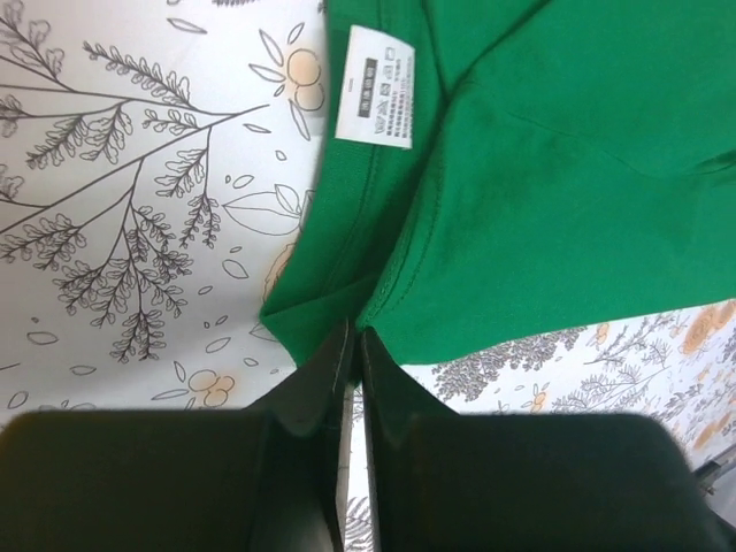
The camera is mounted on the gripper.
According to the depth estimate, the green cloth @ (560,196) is 18.2 centimeters from the camera.
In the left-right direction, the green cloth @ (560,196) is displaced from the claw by 8.3 centimeters right.
